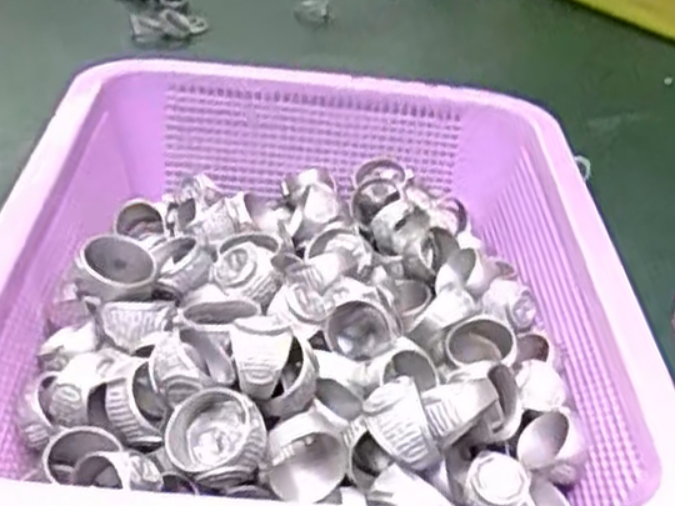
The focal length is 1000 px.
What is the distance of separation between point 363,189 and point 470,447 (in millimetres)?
173

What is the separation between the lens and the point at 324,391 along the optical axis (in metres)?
0.338

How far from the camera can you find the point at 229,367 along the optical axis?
314 mm

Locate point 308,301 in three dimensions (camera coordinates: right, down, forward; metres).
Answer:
(-0.010, 0.017, 0.347)

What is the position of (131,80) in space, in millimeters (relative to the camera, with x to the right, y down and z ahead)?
(-94, -78, 473)

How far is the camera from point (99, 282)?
1.106 feet

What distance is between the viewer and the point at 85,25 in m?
0.790

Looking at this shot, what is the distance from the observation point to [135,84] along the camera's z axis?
47.4 centimetres

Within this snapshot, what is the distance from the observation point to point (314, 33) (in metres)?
0.824

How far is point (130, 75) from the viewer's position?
0.475 meters

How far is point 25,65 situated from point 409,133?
1.107 feet

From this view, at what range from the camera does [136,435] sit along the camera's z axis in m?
0.296

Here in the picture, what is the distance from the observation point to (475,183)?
49.8 cm

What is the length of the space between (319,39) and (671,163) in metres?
0.297

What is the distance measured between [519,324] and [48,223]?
0.187 m

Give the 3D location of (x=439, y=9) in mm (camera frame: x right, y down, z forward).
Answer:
(85, -199, 851)
